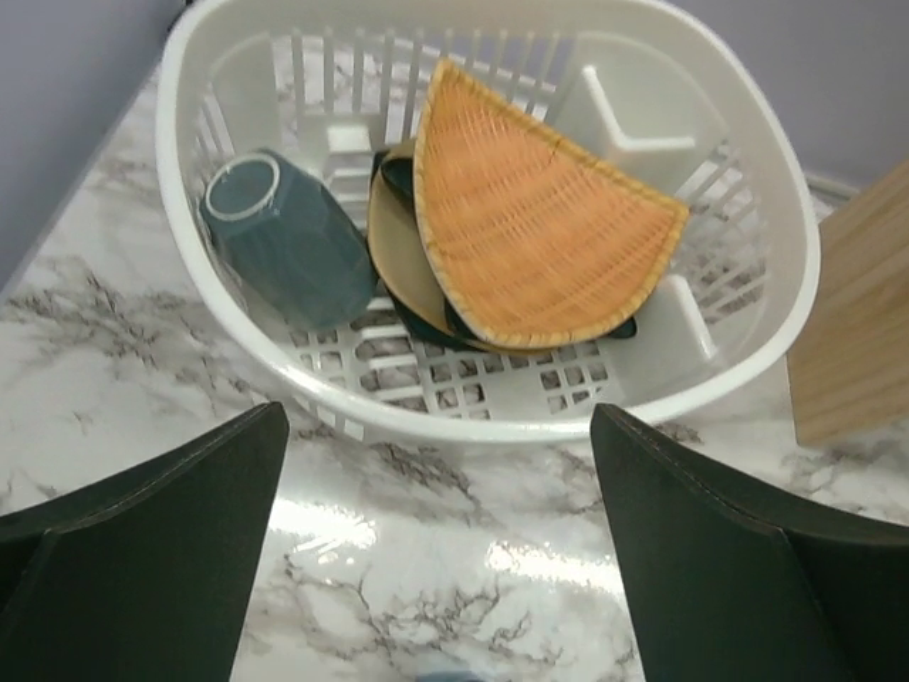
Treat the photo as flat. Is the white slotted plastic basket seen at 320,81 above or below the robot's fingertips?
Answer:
In the photo, the white slotted plastic basket seen at 320,81 is above the robot's fingertips.
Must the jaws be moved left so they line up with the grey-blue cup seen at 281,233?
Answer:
Yes.
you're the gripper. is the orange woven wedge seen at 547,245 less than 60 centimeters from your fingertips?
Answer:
Yes.
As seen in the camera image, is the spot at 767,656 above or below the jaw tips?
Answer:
The spot at 767,656 appears below the jaw tips in the camera image.
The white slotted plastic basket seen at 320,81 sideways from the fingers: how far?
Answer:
The lateral move that lines the hand up with the white slotted plastic basket is 10.0 centimeters left.
